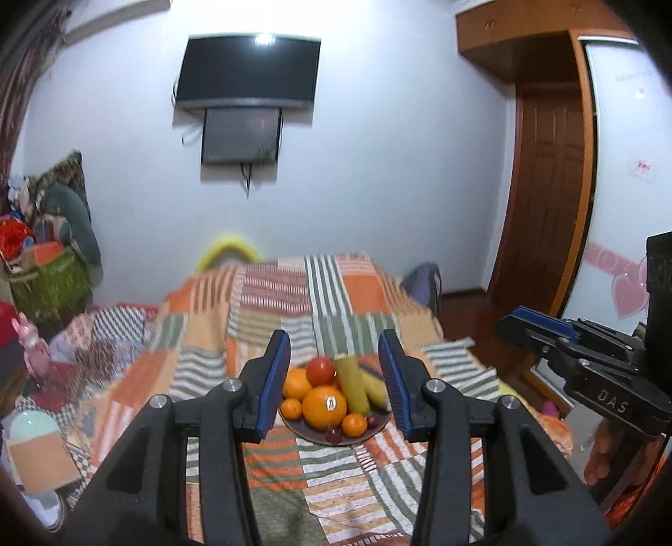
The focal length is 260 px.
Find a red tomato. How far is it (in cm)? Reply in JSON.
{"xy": [320, 370], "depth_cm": 37.5}
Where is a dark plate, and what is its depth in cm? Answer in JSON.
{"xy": [313, 436], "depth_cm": 32.1}
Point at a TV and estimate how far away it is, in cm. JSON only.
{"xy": [248, 72], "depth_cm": 95.1}
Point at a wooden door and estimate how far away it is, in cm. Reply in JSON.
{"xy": [546, 202], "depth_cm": 145.0}
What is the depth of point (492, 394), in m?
0.417
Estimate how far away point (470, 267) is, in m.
2.061
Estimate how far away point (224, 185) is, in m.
1.213
